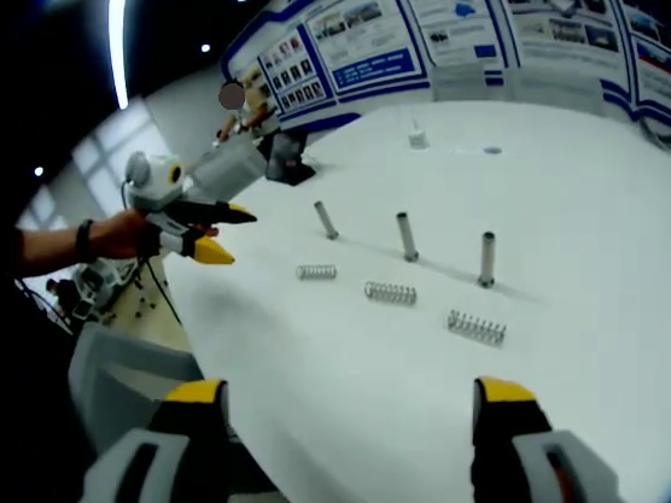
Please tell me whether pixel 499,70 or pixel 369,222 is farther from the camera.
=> Pixel 499,70
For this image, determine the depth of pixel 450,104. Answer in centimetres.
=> 81.7 centimetres
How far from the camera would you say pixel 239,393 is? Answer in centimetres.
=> 22.0 centimetres
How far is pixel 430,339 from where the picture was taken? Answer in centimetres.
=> 19.5 centimetres
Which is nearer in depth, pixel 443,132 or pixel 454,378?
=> Pixel 454,378
